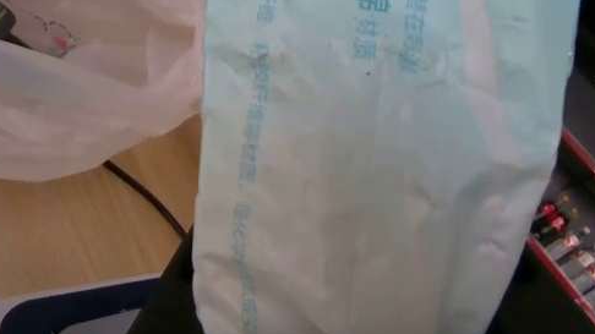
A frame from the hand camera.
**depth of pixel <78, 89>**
Its depth is about 19.2 centimetres.

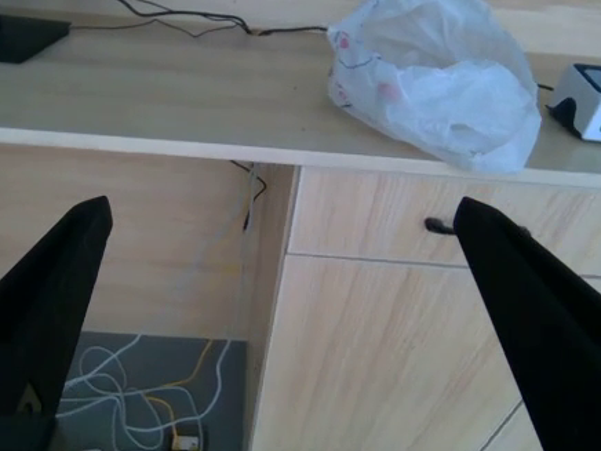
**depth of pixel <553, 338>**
Its depth is about 9.5 centimetres.

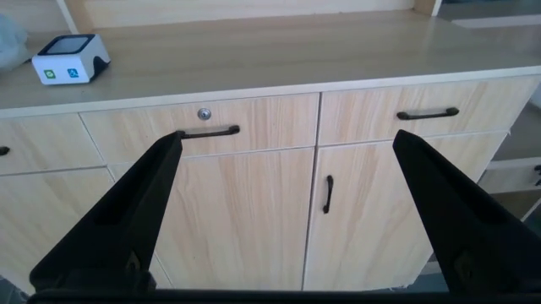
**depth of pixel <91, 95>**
Its depth is about 51.2 centimetres.

